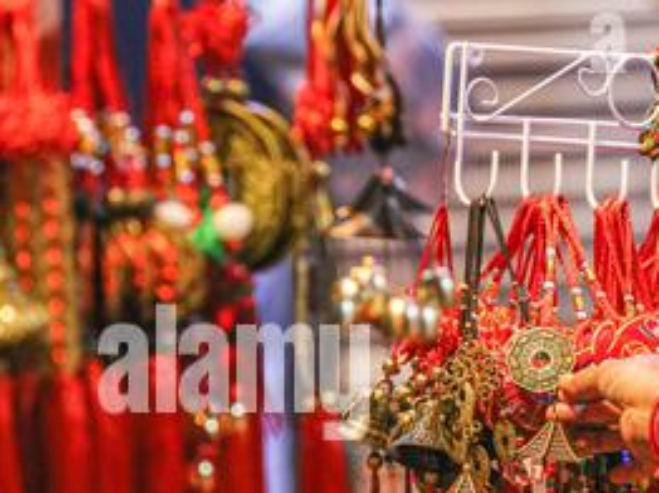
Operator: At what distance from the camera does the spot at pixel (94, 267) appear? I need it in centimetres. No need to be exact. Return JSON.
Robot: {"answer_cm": 152}
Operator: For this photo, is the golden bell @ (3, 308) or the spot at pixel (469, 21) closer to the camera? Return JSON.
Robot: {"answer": "golden bell @ (3, 308)"}
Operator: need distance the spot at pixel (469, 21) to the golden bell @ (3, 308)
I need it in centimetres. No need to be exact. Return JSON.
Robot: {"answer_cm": 86}
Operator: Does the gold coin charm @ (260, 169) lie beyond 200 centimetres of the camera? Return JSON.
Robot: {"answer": false}
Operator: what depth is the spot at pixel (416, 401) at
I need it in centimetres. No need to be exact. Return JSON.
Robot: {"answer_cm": 186}
